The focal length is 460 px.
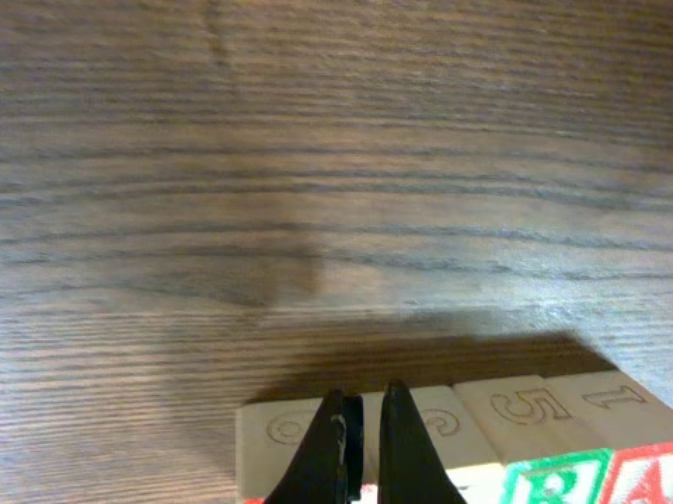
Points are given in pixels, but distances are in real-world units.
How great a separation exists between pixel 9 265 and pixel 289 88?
7.0 centimetres

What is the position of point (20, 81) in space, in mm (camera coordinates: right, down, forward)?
(-60, -32, 87)

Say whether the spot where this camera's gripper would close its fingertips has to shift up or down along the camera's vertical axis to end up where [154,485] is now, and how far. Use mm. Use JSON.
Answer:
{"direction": "down", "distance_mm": 30}

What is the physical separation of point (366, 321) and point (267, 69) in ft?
0.21

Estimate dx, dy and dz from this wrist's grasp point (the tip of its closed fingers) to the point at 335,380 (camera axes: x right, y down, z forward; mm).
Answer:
(-3, 1, 29)

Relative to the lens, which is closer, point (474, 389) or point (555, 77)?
point (555, 77)

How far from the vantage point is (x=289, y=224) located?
4.19 inches

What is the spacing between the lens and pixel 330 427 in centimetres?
7.8

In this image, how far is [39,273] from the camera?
0.10m

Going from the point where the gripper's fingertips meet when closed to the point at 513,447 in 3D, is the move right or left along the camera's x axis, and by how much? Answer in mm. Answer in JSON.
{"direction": "right", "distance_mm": 41}

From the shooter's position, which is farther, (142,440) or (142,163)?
(142,440)

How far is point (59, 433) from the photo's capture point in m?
0.11

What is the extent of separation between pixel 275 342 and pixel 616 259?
0.326 ft

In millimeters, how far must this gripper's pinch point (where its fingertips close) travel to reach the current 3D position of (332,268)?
35

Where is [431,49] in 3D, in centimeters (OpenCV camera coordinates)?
(2.1, -4.4, 9.9)

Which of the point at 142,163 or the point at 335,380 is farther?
the point at 335,380

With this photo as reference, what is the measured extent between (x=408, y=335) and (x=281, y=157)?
0.191ft

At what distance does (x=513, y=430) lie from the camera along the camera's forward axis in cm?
11.4

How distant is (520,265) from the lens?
0.401 ft

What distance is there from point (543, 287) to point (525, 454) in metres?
0.04

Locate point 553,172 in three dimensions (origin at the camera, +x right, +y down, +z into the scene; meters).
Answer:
(0.056, -0.020, 0.115)

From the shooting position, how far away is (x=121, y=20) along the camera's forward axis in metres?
0.09

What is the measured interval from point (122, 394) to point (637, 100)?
5.86 inches

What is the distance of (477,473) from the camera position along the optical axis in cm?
10.4

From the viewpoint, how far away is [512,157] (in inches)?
4.40
